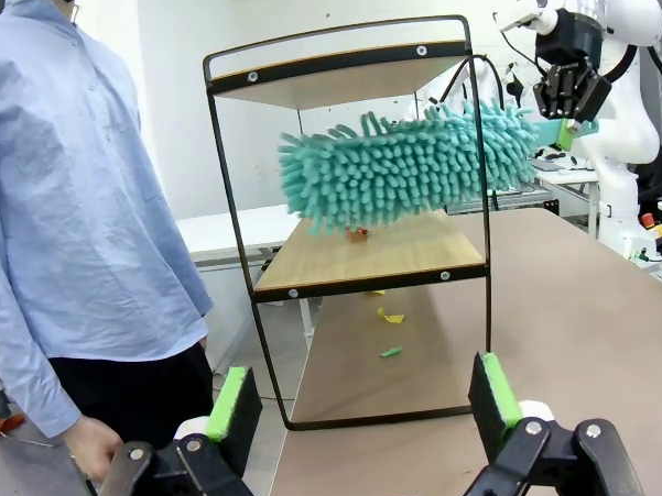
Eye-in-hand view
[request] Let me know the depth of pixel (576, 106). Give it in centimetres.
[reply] 39.6 centimetres.
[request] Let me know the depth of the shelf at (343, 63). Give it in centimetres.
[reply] 27.4 centimetres.
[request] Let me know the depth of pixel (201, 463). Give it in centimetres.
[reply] 9.0 centimetres.
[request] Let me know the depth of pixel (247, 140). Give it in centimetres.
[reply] 331.8 centimetres.
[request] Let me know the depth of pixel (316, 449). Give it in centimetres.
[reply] 34.9 centimetres.
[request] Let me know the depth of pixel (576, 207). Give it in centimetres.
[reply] 354.1 centimetres.
